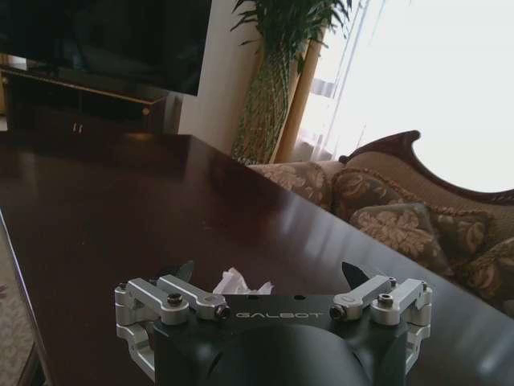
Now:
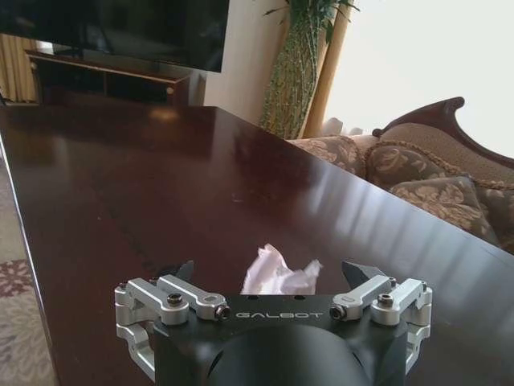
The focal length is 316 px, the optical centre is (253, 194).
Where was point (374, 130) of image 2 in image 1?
[341, 157]
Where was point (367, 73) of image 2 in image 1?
[335, 103]
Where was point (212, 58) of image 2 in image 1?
[189, 79]
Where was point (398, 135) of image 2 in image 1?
[362, 163]
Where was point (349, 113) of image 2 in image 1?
[320, 140]
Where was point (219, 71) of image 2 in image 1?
[195, 94]
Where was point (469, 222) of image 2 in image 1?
[422, 245]
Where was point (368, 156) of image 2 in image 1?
[334, 181]
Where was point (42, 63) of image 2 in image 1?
[15, 78]
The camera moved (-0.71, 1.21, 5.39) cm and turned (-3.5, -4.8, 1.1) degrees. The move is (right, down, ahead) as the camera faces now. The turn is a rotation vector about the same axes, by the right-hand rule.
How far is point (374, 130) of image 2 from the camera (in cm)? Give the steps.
In image 1: (341, 157)
Lens distortion: small
Corrected for the turn = (341, 157) rotated by (3.5, 4.8, -1.1) degrees = (370, 134)
Disparity in x = 370 − 374 = -4 px, too small to triangulate
Estimated depth ≈ 175.5 cm
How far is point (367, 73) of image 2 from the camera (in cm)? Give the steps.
In image 1: (335, 103)
Lens distortion: small
Corrected for the turn = (335, 103) rotated by (3.5, 4.8, -1.1) degrees = (364, 77)
Disparity in y = 77 − 73 = 4 px, too small to triangulate
Estimated depth ≈ 235.3 cm
